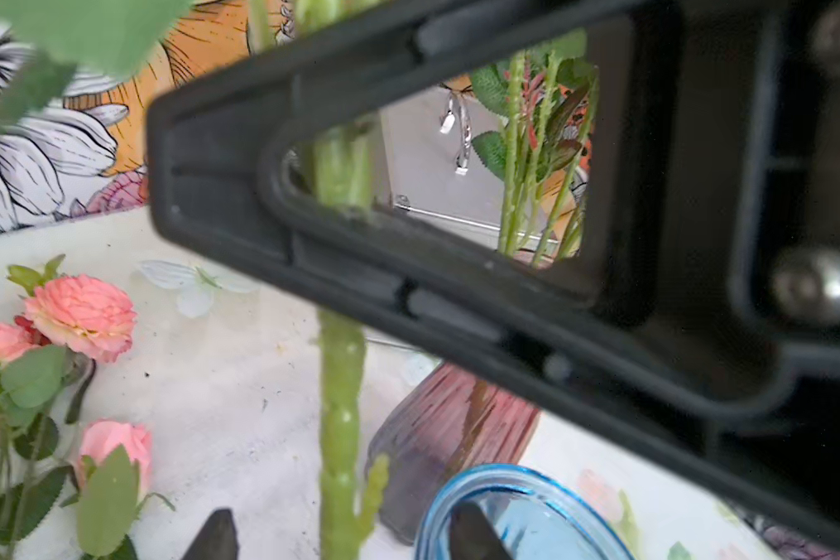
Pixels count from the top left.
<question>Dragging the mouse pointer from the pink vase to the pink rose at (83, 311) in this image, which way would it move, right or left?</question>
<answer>left</answer>
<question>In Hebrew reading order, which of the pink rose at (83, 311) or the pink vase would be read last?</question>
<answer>the pink rose</answer>
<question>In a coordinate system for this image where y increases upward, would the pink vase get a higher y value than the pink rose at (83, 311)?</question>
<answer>no</answer>
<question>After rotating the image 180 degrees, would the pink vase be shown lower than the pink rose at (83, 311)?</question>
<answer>no</answer>
